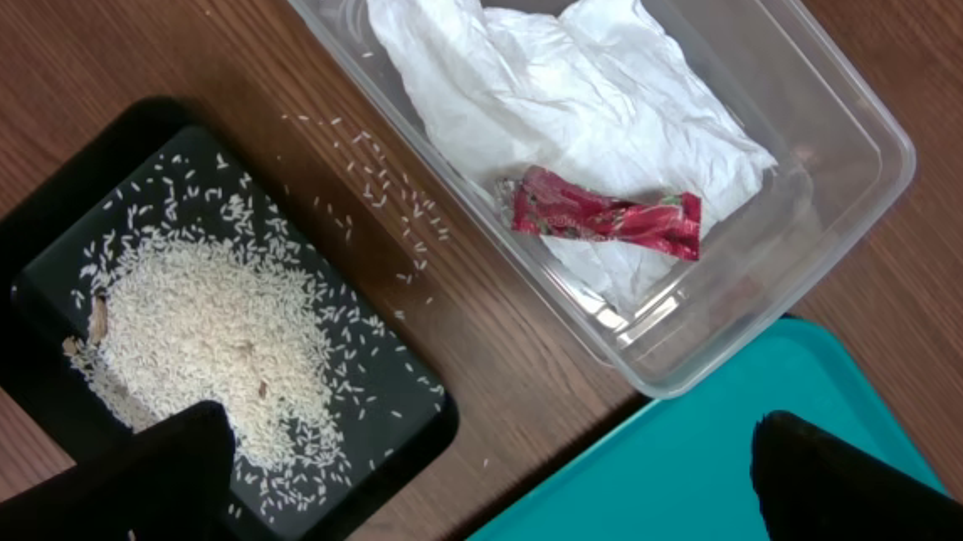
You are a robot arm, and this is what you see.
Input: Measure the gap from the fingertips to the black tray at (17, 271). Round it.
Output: 40 cm
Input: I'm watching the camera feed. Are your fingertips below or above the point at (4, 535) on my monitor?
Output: above
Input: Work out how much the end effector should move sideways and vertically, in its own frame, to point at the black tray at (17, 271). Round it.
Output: left by 31 cm and down by 10 cm
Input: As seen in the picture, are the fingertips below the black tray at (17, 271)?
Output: yes
